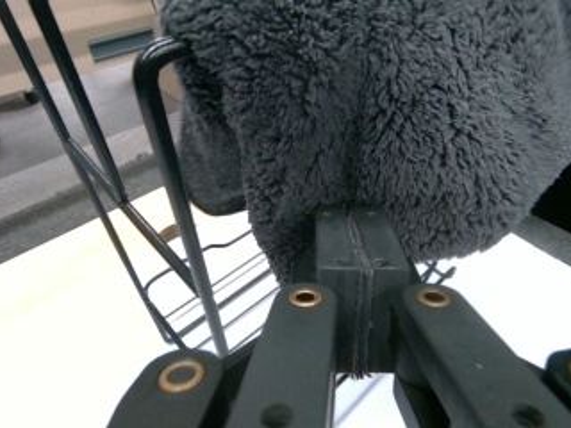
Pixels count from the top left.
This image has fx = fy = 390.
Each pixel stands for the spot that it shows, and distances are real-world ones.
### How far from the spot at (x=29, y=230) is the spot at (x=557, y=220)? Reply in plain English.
About 1681 mm, straight-line.

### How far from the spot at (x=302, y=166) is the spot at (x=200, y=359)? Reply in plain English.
About 64 mm, straight-line.

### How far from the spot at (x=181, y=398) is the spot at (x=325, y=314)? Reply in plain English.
About 25 mm, straight-line.

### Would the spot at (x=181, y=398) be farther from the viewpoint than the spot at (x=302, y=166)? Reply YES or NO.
NO

